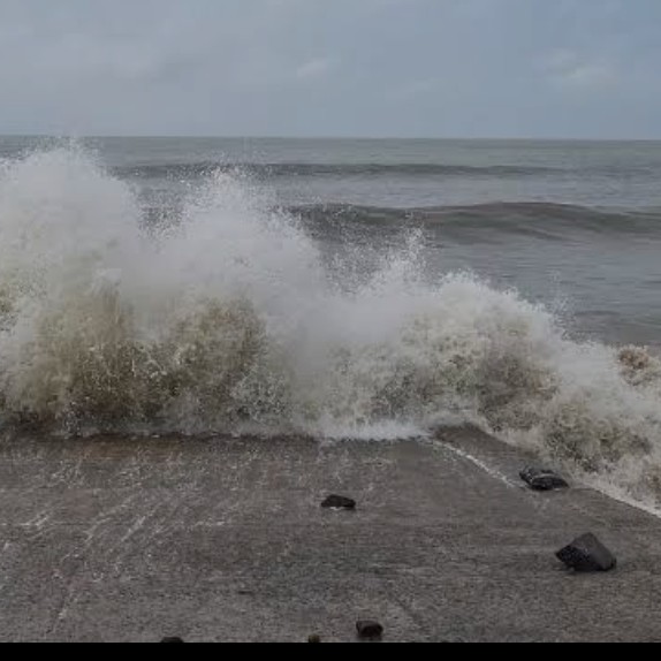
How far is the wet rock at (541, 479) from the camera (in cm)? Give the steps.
Endpoints: (520, 479), (565, 479)
Physical span ≈ 23.1 cm
Span in the image = 565 − 520 = 45 px
Focal length ≈ 1040 px
Distance = focal length × physical span / span in the image = 1040 × 23.1 / 45 = 533.9 cm
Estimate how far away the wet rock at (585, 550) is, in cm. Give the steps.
Endpoints: (554, 555), (615, 555)
Physical span ≈ 23.5 cm
Span in the image = 615 − 554 = 61 px
Distance = focal length × physical span / span in the image = 1040 × 23.5 / 61 = 400.7 cm
